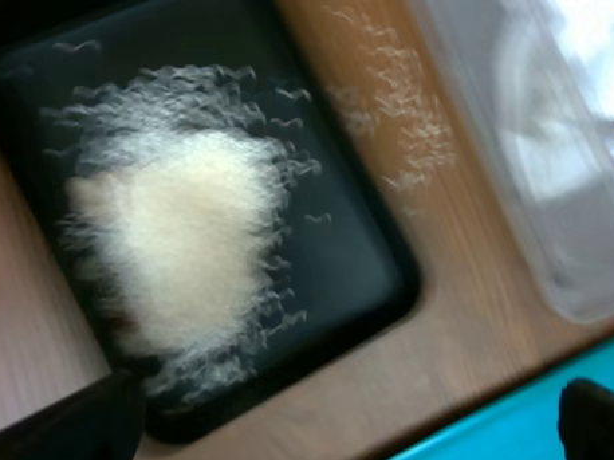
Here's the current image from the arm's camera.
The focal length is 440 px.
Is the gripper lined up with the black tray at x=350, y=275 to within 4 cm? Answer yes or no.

no

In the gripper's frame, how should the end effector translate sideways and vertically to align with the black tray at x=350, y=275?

left: 0.2 cm, down: 7.4 cm

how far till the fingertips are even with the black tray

17.9 cm

